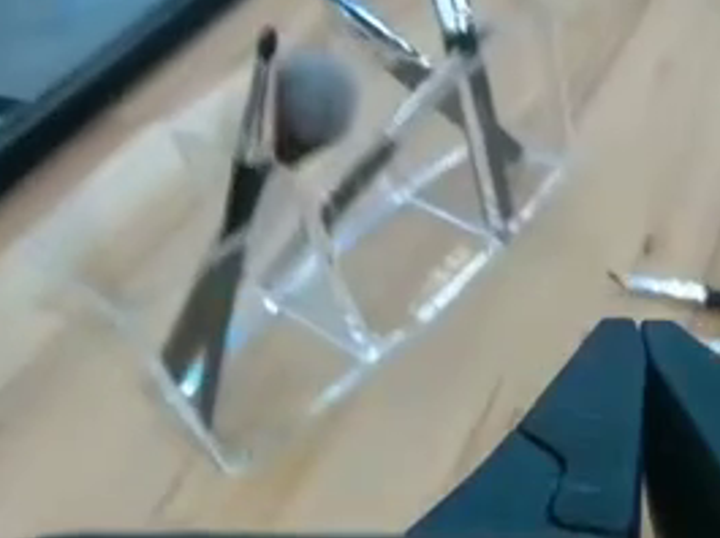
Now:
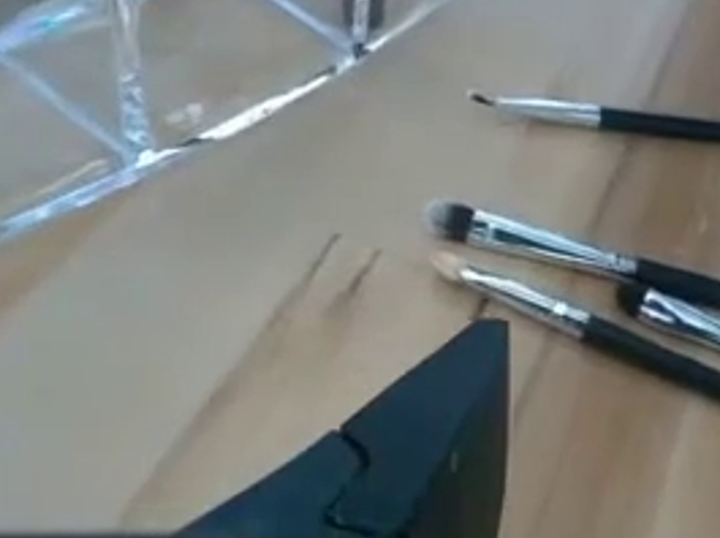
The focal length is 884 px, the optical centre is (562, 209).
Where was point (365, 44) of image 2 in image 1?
[505, 228]
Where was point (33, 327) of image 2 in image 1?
[326, 480]
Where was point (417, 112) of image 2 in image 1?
[549, 273]
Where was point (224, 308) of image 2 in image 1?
[435, 447]
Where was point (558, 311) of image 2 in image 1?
hidden
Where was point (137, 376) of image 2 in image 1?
[389, 501]
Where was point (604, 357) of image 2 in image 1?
hidden
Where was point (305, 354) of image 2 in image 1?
hidden
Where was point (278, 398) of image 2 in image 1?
hidden
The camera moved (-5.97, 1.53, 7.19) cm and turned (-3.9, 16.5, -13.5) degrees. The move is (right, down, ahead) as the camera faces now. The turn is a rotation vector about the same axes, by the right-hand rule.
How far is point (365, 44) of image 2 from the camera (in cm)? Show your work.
Same point in image 1: (505, 228)
Lens distortion: small
Without the rotation = (505, 228) rotated by (3.9, -16.5, 13.5) degrees = (243, 121)
Parallax in x = 243 - 365 = -122 px
Pixels from centre = 243 - 562 = -319 px
Depth = (focal length * move right - pixels from centre * move ahead) / parallax = (884 * (-5.97) - (-319) * 7.19) / (-122) = (-5277.48 - (-2293.61)) / (-122) = -2983.87 / (-122) = 24.5 cm
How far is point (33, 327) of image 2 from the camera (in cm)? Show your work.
Same point in image 1: (326, 480)
Lens distortion: small
Without the rotation = (326, 480) rotated by (3.9, -16.5, 13.5) degrees = (-30, 347)
Parallax in x = -30 - 33 = -63 px
Pixels from centre = -30 - 562 = -592 px
Depth = (focal length * move right - pixels from centre * move ahead) / parallax = (884 * (-5.97) - (-592) * 7.19) / (-63) = (-5277.48 - (-4256.48)) / (-63) = -1021 / (-63) = 16.2 cm
